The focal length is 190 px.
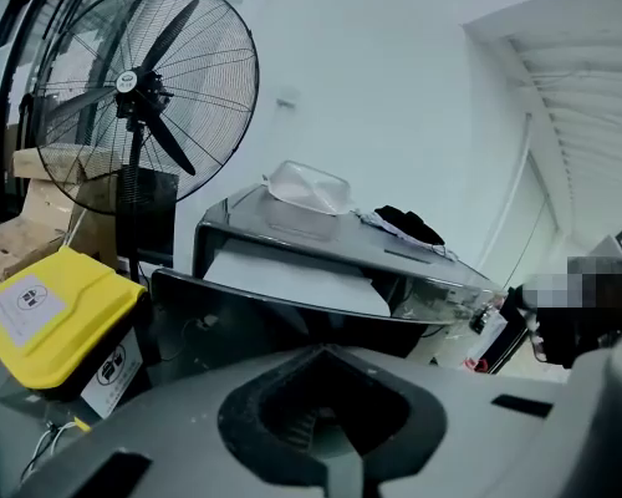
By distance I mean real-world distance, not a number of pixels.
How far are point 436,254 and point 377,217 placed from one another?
0.18m

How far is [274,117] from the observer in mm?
728

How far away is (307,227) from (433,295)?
0.617 feet

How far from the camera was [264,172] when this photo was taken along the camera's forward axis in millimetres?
813

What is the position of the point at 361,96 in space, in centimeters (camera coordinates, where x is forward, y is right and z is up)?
(74.2, 23.3, 74.3)

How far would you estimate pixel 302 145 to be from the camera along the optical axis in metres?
0.80

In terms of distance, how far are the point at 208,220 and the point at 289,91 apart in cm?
86.2

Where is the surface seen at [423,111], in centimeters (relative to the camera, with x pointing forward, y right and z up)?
(80.4, 61.8, 77.7)

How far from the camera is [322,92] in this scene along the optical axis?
0.71 meters

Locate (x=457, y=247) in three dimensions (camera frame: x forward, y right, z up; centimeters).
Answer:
(123.8, 115.1, 1.6)

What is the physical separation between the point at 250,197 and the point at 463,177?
1397 mm

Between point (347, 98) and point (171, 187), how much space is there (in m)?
0.90

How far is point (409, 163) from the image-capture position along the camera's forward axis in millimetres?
915

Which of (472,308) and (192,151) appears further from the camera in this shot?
(192,151)

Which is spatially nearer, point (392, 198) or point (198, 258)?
point (198, 258)

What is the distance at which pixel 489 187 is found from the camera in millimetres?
1094

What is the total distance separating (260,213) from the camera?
0.789ft

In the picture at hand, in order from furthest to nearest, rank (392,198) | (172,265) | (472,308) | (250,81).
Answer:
(172,265) → (392,198) → (250,81) → (472,308)

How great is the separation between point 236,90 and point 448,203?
52.20 inches

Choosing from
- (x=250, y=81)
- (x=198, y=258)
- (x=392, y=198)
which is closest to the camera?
(x=198, y=258)

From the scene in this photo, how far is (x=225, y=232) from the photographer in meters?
0.16

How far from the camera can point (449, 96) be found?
77.9cm
